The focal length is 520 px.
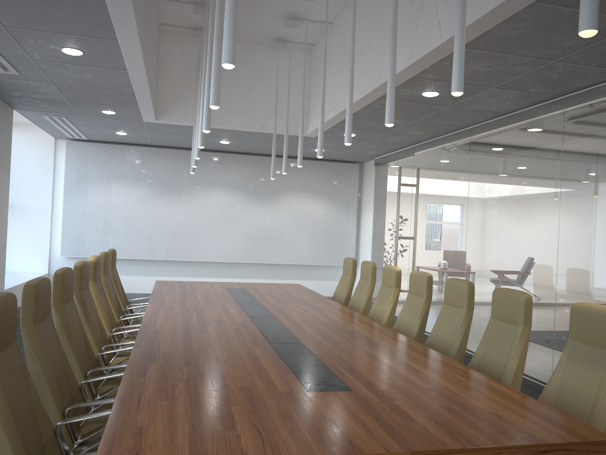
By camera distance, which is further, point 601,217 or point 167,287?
point 167,287

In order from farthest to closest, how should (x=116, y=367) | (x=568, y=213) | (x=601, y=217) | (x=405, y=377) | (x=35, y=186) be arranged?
(x=35, y=186) > (x=568, y=213) > (x=601, y=217) > (x=116, y=367) > (x=405, y=377)

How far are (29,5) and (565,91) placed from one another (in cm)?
546

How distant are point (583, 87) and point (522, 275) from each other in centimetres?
238

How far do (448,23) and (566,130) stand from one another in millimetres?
2498

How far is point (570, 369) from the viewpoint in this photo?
11.5 feet

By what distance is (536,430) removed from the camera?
251cm

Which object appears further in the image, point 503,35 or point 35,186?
point 35,186

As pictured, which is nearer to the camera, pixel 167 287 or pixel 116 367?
pixel 116 367

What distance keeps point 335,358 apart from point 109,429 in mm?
1825

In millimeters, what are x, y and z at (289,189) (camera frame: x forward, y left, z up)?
(12330, 313, 897)

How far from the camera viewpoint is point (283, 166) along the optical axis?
7891 millimetres

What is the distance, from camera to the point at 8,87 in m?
7.00

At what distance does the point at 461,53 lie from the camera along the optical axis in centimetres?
303

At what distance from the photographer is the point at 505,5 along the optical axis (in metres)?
3.81

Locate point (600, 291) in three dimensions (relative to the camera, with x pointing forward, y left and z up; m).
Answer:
(5.51, -3.12, -0.67)

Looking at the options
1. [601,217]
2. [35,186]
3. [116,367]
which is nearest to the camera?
[116,367]

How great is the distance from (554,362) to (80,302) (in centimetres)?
520

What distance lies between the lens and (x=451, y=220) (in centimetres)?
855

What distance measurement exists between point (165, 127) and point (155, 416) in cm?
760

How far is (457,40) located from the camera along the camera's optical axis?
3.04m

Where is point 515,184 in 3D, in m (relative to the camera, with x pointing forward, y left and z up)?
(6.97, -2.83, 0.57)

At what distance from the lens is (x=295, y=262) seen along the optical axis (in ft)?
40.6
